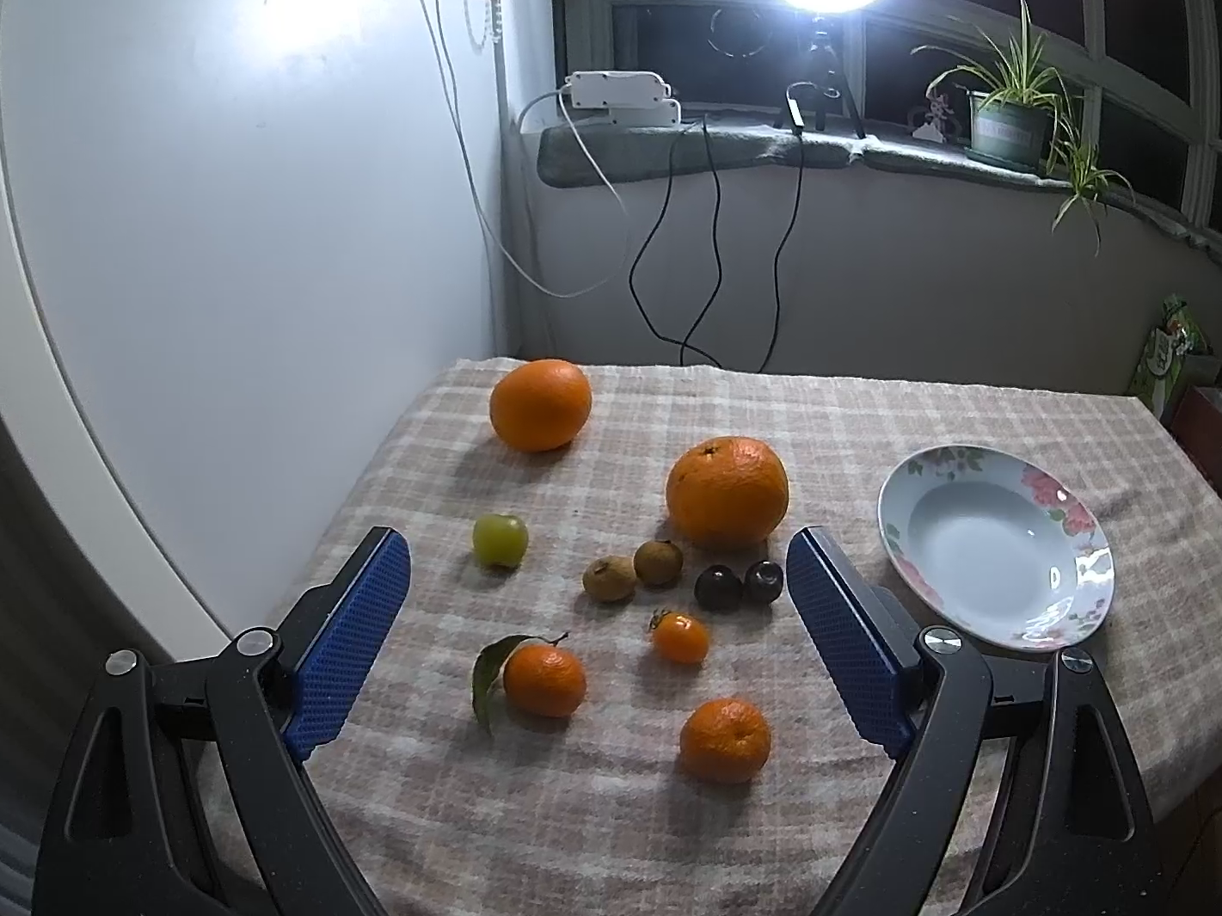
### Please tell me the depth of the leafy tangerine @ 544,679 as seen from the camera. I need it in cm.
20.8 centimetres

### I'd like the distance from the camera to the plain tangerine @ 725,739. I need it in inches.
6.9 inches

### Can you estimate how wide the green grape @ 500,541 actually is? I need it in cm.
3.4 centimetres

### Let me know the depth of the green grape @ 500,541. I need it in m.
0.297 metres

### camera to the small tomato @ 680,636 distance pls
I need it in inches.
9.4 inches

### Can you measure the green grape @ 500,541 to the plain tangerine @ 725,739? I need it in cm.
17.1 centimetres

